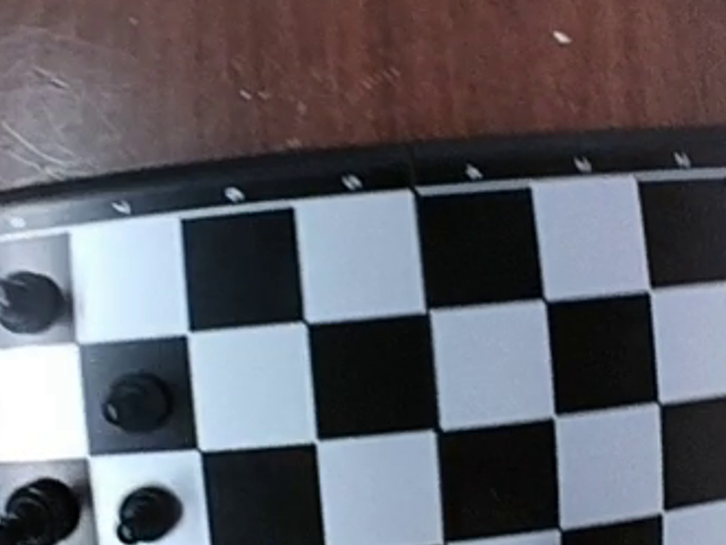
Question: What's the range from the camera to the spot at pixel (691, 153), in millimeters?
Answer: Roughly 205 mm

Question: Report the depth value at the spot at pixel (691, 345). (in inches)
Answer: Roughly 7.8 in

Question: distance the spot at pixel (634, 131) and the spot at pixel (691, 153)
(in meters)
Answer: Roughly 0.019 m

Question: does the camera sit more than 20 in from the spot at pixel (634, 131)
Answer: No

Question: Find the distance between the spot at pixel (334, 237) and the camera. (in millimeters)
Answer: Roughly 199 mm

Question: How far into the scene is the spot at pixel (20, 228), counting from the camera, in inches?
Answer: Roughly 7.7 in

